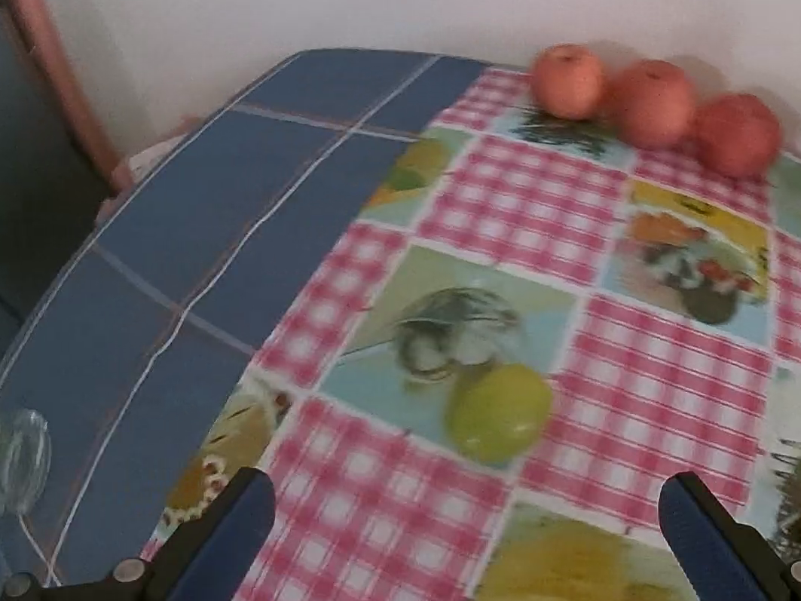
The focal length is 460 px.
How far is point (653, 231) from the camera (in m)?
0.278
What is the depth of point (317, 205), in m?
0.318
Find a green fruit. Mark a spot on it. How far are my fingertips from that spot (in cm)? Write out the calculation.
Where the fingertips would meet: pixel (462, 455), depth ~ 13.1 cm
Green fruit: pixel (501, 412), depth ~ 19.8 cm
Forward = object depth - fingertip depth = 19.8 - 13.1 = 6.7 cm
Right of the fingertips ~ 1.7 cm
Down from the fingertips ~ -0.1 cm
Total distance = sqrt(forward**2 + right**2 + down**2) = sqrt(6.7**2 + 1.7**2 + (-0.1)**2) = 6.9 cm
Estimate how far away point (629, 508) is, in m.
0.198
